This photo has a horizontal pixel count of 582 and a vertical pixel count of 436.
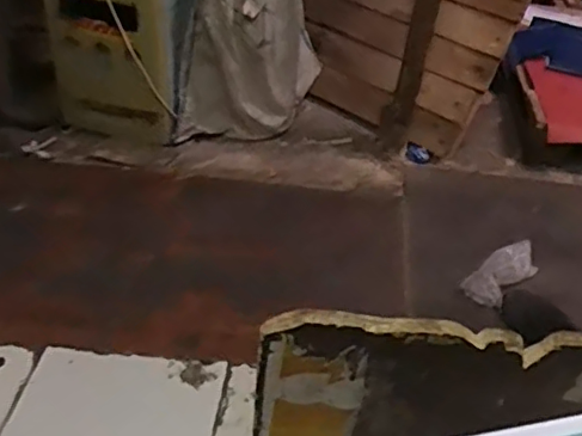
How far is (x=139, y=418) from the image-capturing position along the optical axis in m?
1.102

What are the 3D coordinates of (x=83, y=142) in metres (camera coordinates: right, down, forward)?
(-0.476, -0.179, 1.644)

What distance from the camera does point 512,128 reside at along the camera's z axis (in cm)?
177.3

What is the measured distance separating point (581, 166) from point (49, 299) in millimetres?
1258

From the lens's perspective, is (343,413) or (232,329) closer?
(343,413)

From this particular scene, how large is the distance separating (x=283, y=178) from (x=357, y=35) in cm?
52.2

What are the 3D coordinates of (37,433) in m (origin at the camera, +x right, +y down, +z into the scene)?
(-0.368, 0.315, 1.082)

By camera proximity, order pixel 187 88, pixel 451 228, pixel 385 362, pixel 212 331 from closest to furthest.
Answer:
pixel 385 362, pixel 212 331, pixel 451 228, pixel 187 88

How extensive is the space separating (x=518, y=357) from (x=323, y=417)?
0.707ft

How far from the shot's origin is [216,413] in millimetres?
1099

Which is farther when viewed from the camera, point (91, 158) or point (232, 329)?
point (91, 158)

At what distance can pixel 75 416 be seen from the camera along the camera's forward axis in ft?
3.612

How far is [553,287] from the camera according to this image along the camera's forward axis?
132.9 cm

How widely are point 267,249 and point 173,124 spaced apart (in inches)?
17.30

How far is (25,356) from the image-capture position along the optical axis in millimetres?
1172

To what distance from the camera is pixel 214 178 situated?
153.4 centimetres

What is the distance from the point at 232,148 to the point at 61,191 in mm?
382

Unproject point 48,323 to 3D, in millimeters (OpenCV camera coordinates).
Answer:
(-435, 188, 1317)

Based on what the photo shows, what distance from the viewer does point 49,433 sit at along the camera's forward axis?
1.084 m

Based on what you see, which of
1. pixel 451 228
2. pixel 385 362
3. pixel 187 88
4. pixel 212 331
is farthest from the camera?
pixel 187 88

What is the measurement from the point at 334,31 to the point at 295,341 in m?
1.354

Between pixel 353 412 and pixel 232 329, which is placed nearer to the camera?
pixel 353 412

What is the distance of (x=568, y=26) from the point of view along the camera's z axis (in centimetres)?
208.6
